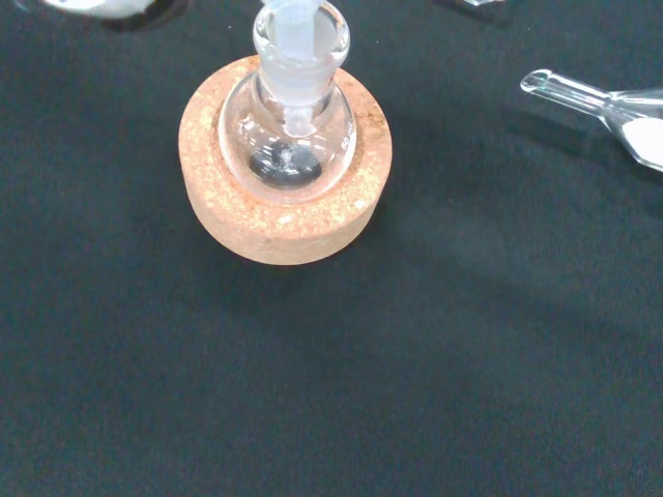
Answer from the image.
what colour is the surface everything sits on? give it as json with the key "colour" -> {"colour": "black"}
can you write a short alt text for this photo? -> a lab setup seen from above on a dark surface.
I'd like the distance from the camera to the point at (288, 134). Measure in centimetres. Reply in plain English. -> Relative to the camera, the point at (288, 134) sits at a depth of 21.5cm.
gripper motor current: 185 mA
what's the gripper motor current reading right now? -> the gripper motor current is 185 mA.
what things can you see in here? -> there's a round-bottomed glass flask with a whitish piece in its neck, a cork ring under it, a clear glass piece with something white in it at the right, and a partly visible white item at the top left.
